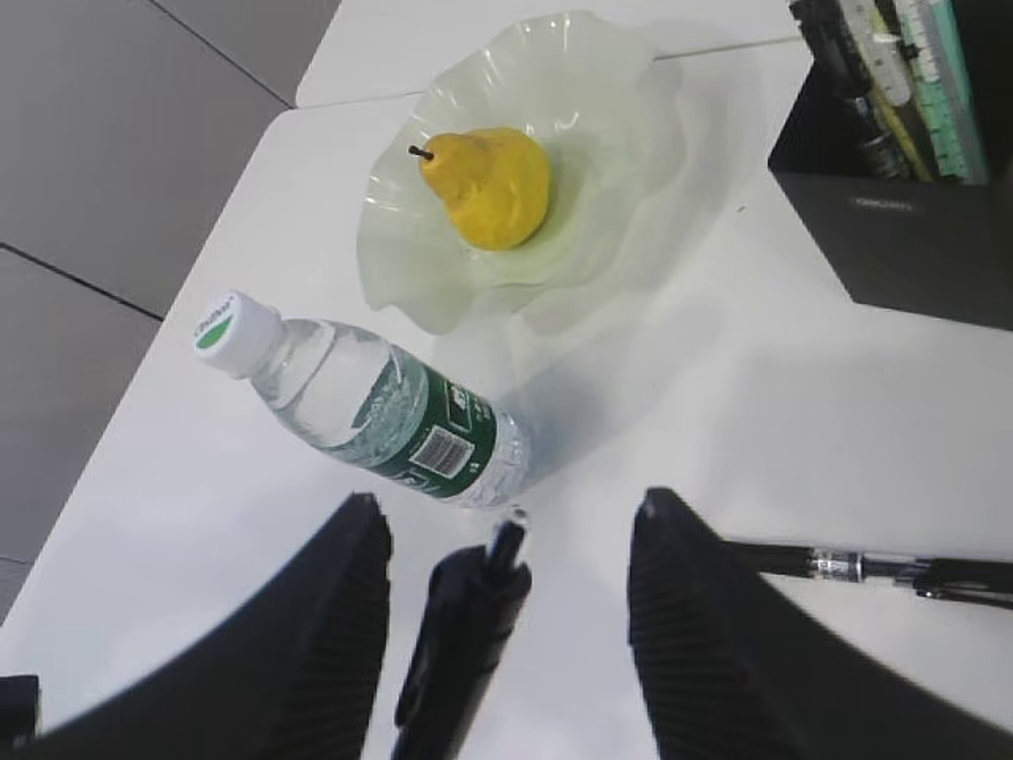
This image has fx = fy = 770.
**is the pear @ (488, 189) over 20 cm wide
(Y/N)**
N.

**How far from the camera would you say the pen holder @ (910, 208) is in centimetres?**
Looking through the camera, the pen holder @ (910, 208) is about 24.9 cm away.

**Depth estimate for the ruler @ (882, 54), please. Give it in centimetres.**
The ruler @ (882, 54) sits 27.4 cm from the camera.

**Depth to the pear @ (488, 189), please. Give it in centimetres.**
The depth at the pear @ (488, 189) is 44.9 cm.

